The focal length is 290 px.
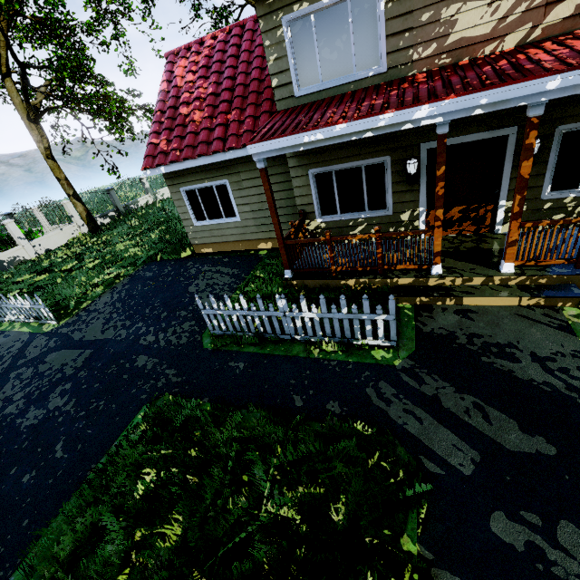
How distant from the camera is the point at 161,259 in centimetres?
1161

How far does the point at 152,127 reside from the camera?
9.79 meters

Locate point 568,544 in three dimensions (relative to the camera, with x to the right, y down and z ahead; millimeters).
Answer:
(2575, 2349, 2680)

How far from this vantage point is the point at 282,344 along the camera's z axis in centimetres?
587

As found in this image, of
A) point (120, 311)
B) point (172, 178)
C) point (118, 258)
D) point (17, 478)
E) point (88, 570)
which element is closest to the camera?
point (88, 570)

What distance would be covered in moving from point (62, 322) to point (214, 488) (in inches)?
320

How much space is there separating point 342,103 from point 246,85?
440cm

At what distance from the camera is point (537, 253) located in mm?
5215

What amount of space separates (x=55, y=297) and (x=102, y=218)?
39.2 feet

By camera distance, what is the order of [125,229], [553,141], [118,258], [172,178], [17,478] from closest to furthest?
[17,478], [553,141], [172,178], [118,258], [125,229]

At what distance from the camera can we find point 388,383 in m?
4.54

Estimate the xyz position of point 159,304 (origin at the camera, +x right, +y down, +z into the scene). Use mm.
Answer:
(-3791, 409, 8453)

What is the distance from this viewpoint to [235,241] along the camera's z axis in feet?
34.9

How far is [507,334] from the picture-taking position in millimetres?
4789

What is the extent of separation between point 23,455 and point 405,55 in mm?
10134

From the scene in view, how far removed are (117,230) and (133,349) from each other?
13.4 m

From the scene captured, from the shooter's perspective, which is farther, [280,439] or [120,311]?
[120,311]

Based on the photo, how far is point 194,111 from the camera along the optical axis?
9.15m

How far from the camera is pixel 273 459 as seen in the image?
3.79 metres

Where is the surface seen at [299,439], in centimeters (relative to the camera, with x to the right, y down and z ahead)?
(13, 209, 407)

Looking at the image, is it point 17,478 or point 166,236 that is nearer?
point 17,478

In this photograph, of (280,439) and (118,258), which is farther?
(118,258)

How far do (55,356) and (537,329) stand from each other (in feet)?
34.2
